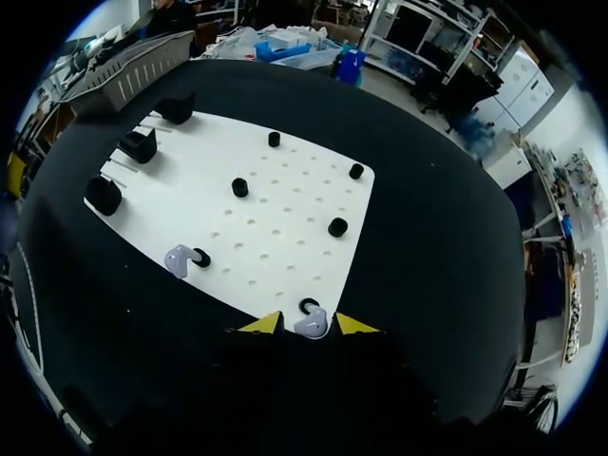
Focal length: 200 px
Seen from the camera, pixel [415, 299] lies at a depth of 153 mm.
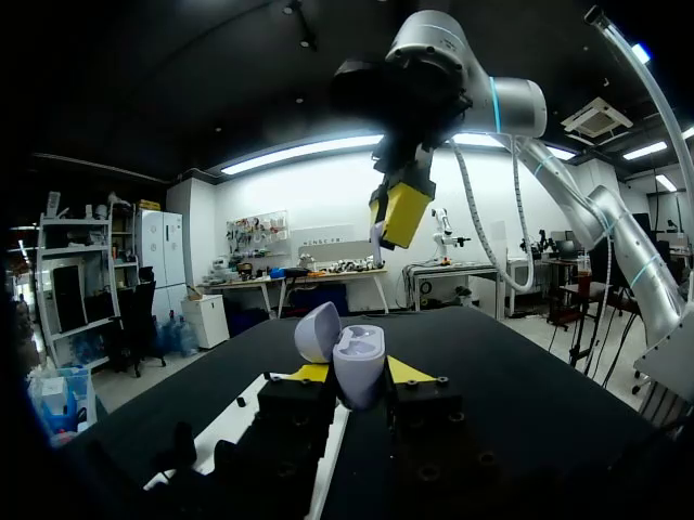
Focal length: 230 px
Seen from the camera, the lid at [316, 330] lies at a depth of 98 mm.
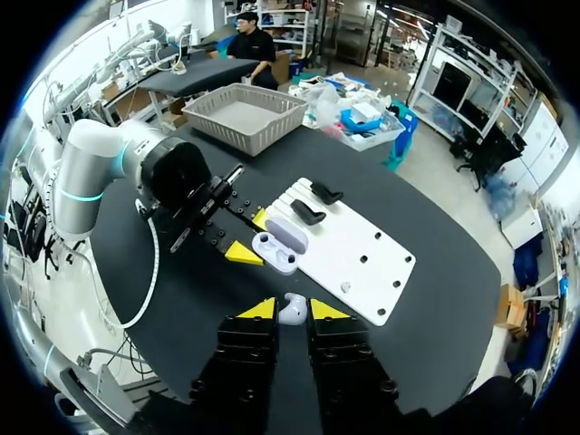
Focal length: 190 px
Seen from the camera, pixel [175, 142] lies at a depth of 146 mm.
